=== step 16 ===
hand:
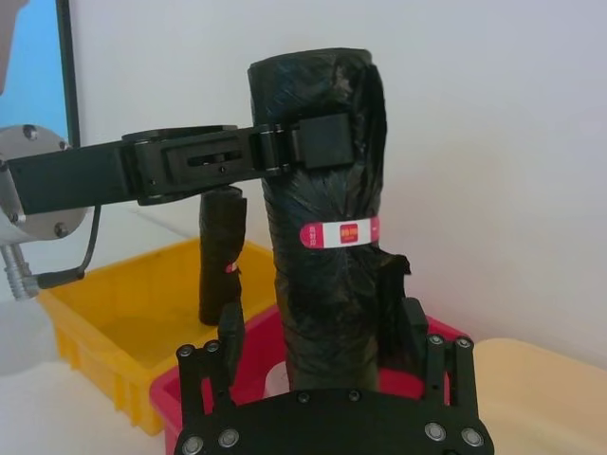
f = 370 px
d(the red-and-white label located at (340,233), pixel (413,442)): 0.08 m.
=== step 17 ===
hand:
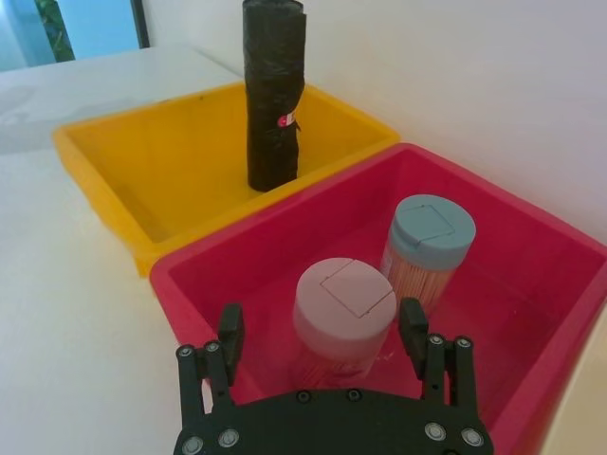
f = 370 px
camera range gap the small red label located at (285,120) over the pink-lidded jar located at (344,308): 0.13 m.
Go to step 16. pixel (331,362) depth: 0.16 m.
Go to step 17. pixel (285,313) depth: 0.26 m.
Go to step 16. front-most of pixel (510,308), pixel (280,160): Pixel (280,160).
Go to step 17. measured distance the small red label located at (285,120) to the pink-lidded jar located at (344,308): 0.18 m.
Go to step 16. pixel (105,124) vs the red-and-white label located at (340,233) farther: Pixel (105,124).
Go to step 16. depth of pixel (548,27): 0.33 m.
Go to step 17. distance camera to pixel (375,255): 0.30 m.
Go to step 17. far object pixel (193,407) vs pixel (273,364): Pixel (273,364).
